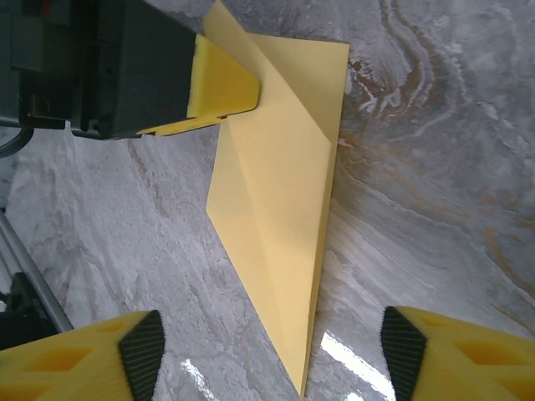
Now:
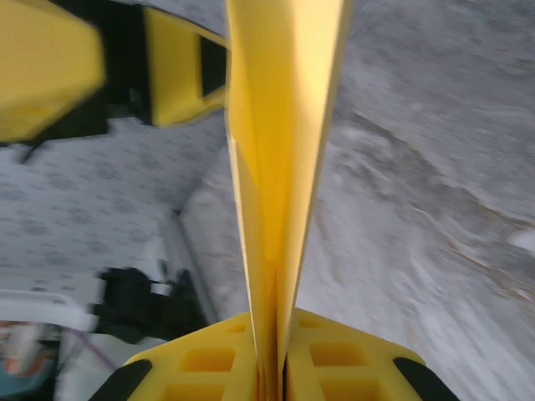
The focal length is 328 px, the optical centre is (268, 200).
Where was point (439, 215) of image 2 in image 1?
hidden
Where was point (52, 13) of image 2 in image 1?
moved
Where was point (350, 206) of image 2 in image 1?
hidden
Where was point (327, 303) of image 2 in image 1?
[161, 246]
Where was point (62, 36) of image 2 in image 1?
moved
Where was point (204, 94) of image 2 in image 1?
moved
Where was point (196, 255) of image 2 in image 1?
[28, 251]
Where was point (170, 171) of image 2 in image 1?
out of view
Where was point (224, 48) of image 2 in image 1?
moved
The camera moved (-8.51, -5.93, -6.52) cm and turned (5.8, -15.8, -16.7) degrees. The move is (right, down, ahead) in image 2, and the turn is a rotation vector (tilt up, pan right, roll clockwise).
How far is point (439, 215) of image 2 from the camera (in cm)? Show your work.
Match in image 1: hidden, so can't triangulate
Depth by eye: about 28.6 cm
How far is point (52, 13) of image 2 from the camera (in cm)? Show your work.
Match in image 1: it moved, so can't triangulate
Depth by eye: about 8.9 cm
